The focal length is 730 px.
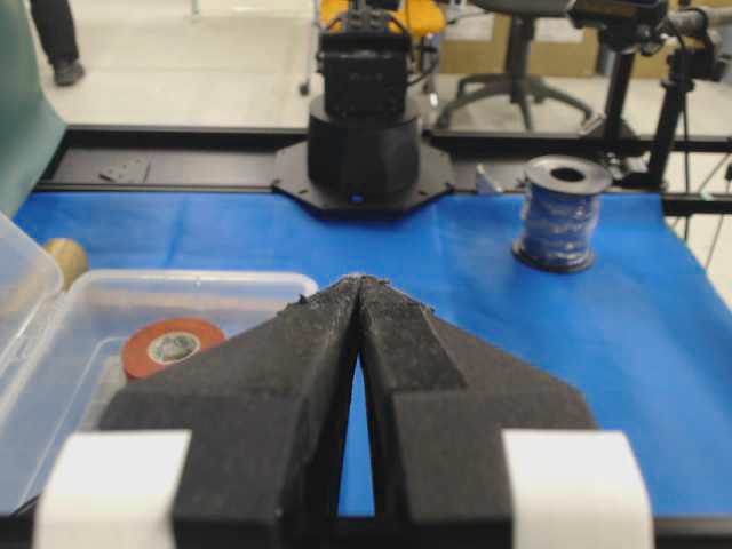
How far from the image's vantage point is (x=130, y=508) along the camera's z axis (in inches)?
2.97

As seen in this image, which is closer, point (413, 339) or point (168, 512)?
point (168, 512)

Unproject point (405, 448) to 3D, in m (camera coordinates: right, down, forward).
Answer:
(0.006, 0.022, 0.088)

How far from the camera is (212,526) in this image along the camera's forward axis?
0.251 ft

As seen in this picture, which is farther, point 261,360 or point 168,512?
point 261,360

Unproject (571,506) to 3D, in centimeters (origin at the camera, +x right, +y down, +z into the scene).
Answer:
(2.2, 2.4, 7.4)

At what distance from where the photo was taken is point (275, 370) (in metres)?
0.10

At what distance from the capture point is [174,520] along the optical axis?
76 mm

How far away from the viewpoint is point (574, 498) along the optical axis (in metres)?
0.07

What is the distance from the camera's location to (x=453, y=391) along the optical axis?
9.4 cm

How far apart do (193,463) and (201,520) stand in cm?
1.1

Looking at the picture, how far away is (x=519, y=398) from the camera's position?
9.0 centimetres

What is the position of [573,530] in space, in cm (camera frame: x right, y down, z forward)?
(2.2, 2.6, 7.4)

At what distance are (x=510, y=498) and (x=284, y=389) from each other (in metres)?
0.03

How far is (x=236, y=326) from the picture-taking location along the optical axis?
0.56 meters

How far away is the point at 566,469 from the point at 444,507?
14mm

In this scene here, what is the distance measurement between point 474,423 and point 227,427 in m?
0.03

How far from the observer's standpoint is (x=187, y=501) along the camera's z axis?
0.08 m

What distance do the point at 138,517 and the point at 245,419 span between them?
0.02 metres

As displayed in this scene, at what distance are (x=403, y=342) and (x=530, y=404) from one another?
30 millimetres
